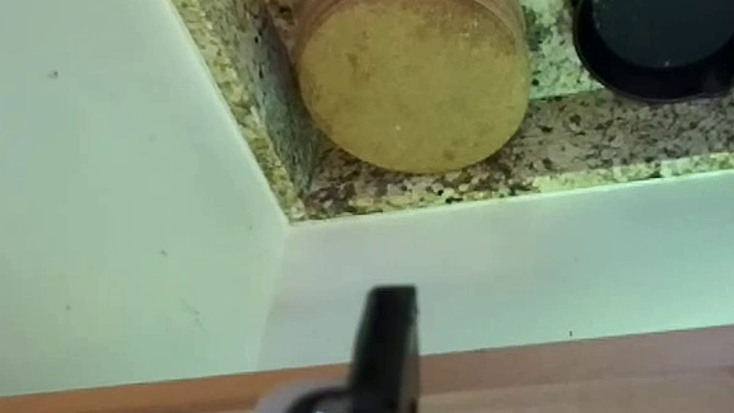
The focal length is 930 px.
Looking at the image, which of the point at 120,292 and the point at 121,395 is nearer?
the point at 121,395

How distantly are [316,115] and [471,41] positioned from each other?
0.150m

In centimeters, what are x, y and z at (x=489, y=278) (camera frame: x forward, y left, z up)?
(74.1, -9.8, -5.8)

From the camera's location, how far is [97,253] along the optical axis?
579 mm

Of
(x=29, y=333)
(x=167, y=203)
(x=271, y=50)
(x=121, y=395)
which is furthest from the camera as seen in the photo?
(x=271, y=50)

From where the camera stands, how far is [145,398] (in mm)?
322

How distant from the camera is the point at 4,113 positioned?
1.703 ft

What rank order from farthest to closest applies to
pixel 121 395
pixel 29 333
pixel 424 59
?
pixel 424 59, pixel 29 333, pixel 121 395

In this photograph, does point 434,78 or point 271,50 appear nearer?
point 434,78

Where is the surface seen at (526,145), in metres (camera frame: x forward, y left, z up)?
(0.800, -0.138, 0.053)

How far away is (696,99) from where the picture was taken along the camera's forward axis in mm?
764

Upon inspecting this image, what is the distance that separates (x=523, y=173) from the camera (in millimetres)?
782

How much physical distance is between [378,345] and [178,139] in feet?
1.872

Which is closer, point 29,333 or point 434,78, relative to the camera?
point 29,333

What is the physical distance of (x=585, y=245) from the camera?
72.8 centimetres

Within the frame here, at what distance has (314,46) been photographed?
73.7 centimetres

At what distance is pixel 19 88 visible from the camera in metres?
0.532

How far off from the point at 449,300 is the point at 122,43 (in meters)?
0.303

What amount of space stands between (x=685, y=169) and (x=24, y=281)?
1.618ft

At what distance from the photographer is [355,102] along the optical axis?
76.6 centimetres

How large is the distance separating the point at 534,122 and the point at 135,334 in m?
0.389

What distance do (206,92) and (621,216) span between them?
0.337 m

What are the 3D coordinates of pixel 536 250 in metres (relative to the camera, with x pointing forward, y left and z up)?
(0.742, -0.137, -0.036)
